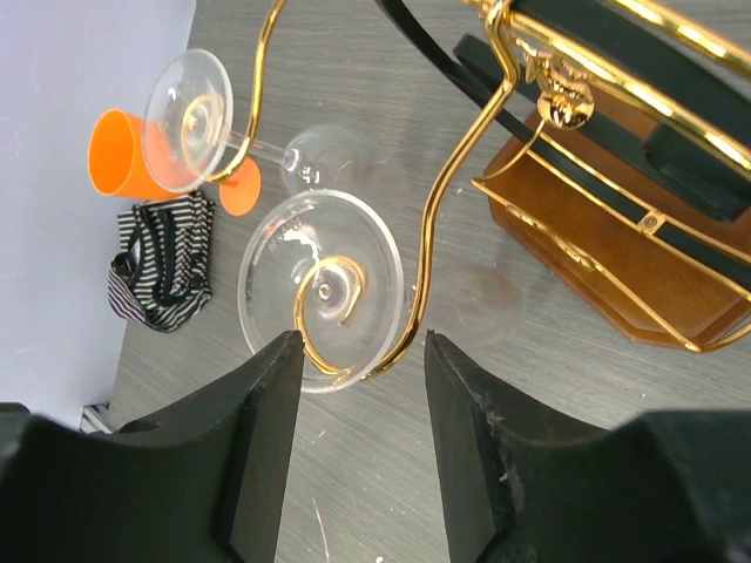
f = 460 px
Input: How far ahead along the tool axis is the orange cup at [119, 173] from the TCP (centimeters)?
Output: 30.7 cm
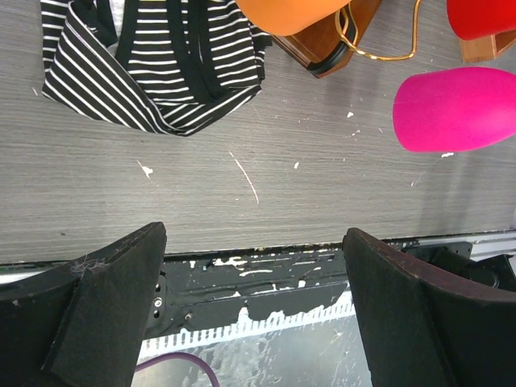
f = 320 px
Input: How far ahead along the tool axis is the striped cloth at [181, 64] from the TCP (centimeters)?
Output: 21.5 cm
